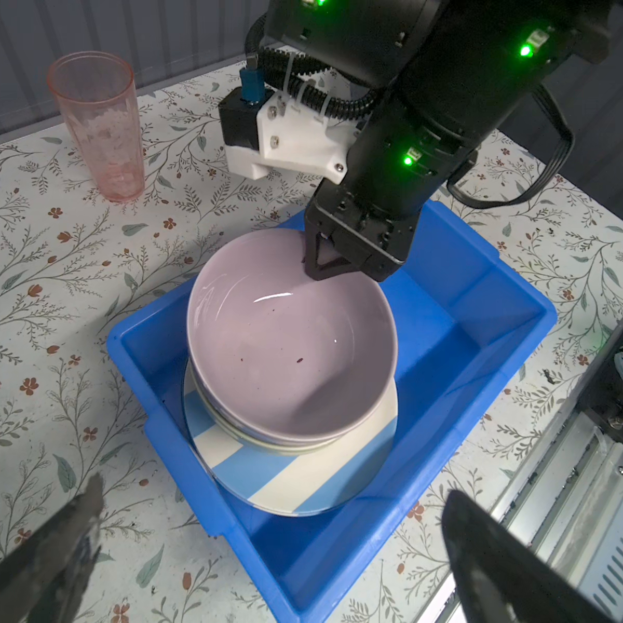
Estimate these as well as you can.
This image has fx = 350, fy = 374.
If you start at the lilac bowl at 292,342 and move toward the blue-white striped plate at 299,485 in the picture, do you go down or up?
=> down
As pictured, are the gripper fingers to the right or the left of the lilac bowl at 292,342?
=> left
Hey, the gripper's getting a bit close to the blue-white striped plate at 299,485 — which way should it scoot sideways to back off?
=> left
